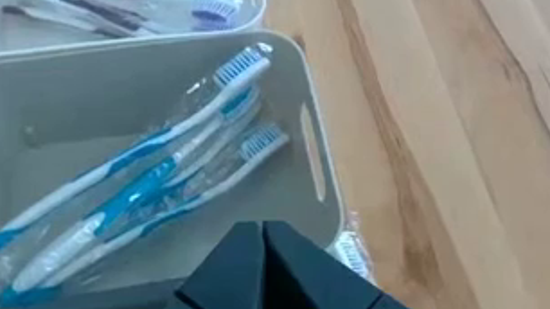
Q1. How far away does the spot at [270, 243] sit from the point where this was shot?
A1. 96 mm

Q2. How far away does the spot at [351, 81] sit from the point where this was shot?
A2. 413 mm

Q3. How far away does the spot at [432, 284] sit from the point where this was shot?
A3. 341 mm

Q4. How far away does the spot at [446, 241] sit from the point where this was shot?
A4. 355 mm

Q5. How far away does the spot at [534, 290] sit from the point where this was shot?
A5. 343 mm

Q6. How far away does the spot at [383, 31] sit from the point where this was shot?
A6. 438 mm

